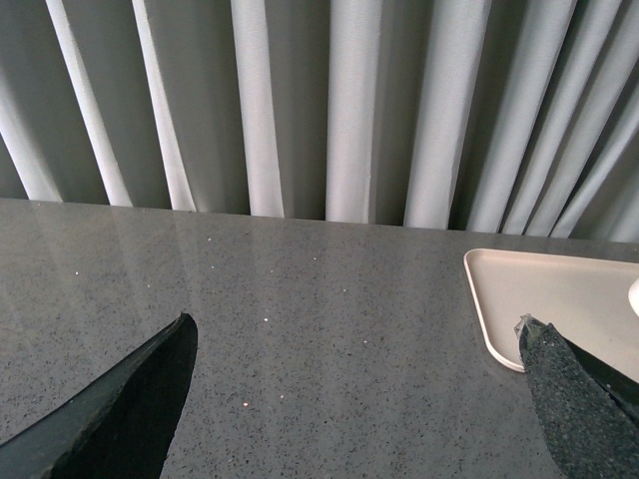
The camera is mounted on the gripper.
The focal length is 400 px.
**Question:** Can you tell if point (549, 340) is more than 17 cm away from the camera?
**Answer:** No.

**Question:** Estimate the camera's range to point (599, 296).
**Answer:** 50.3 cm, roughly.

**Question:** Distance from point (283, 33) to point (276, 269)?
**Answer:** Best guess: 31.0 cm.

**Question:** Checking: how far is point (604, 371) from my camera right now?
**Answer:** Estimated at 7.7 cm.

**Question:** From point (599, 296), how far is point (549, 340)?
**Answer:** About 51.8 cm, straight-line.

**Question:** Which is at less depth: point (283, 33) or point (252, 362)?
**Answer:** The nearer one is point (252, 362).

**Question:** Kindly provide the distance between point (57, 290) and point (252, 362).
**Answer:** Approximately 28.5 cm.

